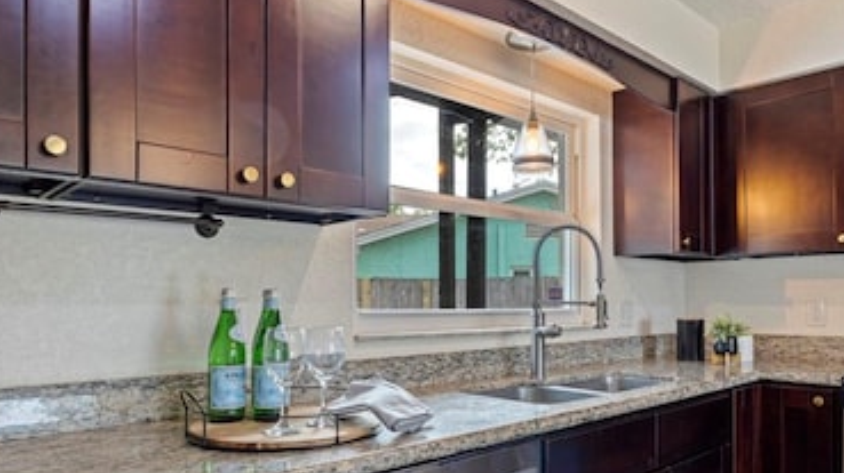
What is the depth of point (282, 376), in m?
1.538
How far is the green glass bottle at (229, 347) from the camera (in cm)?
148.2
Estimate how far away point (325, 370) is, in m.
1.448
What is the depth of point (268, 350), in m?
1.506
